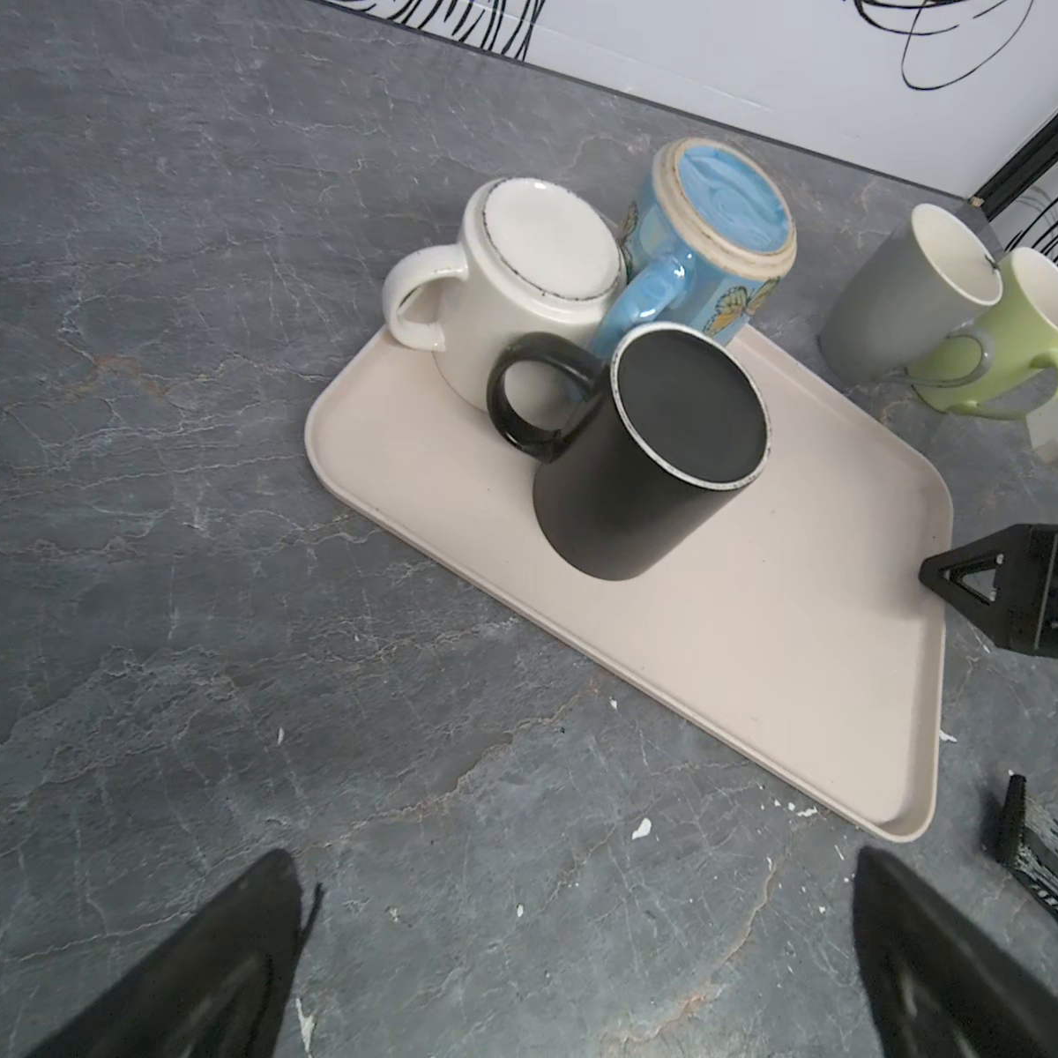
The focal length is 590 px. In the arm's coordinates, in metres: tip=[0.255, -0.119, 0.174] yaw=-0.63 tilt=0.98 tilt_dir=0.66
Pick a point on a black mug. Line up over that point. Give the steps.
Black mug: at (659, 446)
Where the gripper would land: (411, 864)
Gap right in the image ≈ 0.070 m
Gap up in the image ≈ 0.142 m
Image right, in the arm's axes = (cos(yaw), sin(yaw)) = (cos(-0.63), sin(-0.63)) = (0.808, -0.589)
Image up, in the arm's axes = (-sin(yaw), cos(yaw)) = (0.589, 0.808)
Move = gap right × image right + gap up × image up = 0.070 × (0.808, -0.589) + 0.142 × (0.589, 0.808) = (0.140, 0.074) m
Goal = tip + move = (0.255, -0.119) + (0.140, 0.074) = (0.395, -0.045) m
Distance to move = √(0.140² + 0.074²) = 0.158 m
Already lined up (within 0.02 m)? 0.158 ≥ 0.02, so no
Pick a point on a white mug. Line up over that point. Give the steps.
White mug: at (530, 266)
Where the gripper would land: (411, 864)
Gap right in the image ≈ 0.016 m
Gap up in the image ≈ 0.228 m
Image right, in the arm's axes = (cos(yaw), sin(yaw)) = (cos(-0.63), sin(-0.63)) = (0.808, -0.589)
Image up, in the arm's axes = (-sin(yaw), cos(yaw)) = (0.589, 0.808)
Move = gap right × image right + gap up × image up = 0.016 × (0.808, -0.589) + 0.228 × (0.589, 0.808) = (0.147, 0.175) m
Goal = tip + move = (0.255, -0.119) + (0.147, 0.175) = (0.402, 0.056) m
Distance to move = √(0.147² + 0.175²) = 0.229 m
Already lined up (within 0.02 m)? 0.229 ≥ 0.02, so no
